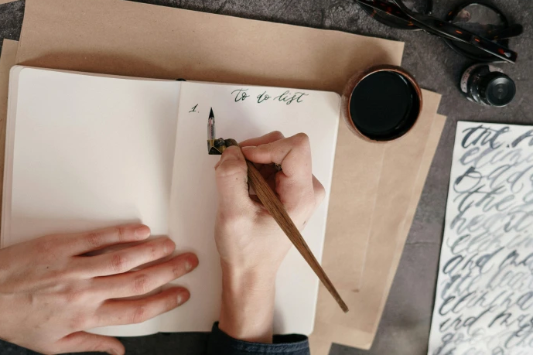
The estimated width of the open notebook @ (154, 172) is 255 millimeters.
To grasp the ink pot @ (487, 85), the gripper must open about 32 millimeters.
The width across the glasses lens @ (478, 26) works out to 51 millimeters.
